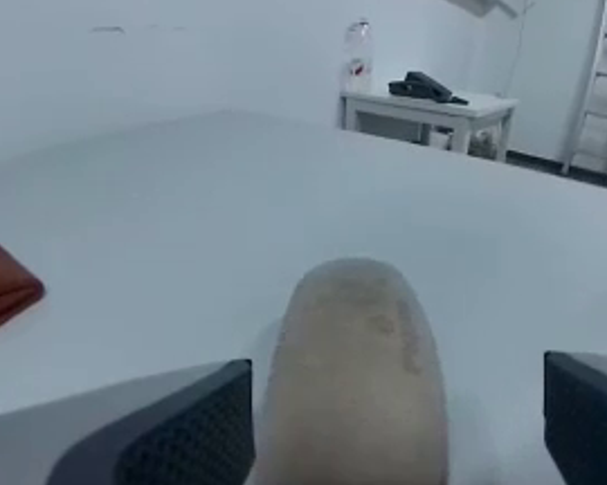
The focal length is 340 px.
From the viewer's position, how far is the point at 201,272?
0.30 meters

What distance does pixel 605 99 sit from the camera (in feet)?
6.61

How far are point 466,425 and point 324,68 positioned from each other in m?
1.28

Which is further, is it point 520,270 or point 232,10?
point 232,10

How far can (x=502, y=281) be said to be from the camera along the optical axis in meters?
0.25

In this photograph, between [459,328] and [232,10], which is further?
[232,10]

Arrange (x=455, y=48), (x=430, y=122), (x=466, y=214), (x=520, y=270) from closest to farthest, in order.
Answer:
1. (x=520, y=270)
2. (x=466, y=214)
3. (x=430, y=122)
4. (x=455, y=48)

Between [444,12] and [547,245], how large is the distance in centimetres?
201.7

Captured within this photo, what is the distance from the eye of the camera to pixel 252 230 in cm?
35.7

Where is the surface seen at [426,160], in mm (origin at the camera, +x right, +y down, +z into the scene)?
(199, -137, 525)

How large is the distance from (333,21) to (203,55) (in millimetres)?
559

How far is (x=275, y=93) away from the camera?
108.9 centimetres

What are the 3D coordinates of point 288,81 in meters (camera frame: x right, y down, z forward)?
(-0.070, -0.543, 1.108)

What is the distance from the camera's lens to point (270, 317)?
0.25m

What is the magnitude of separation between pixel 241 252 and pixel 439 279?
7.00 inches

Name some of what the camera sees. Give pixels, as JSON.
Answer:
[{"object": "pouch", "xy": [347, 409]}]

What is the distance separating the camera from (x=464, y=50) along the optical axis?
1.97 m

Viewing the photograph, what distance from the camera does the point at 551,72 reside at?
2.29 meters
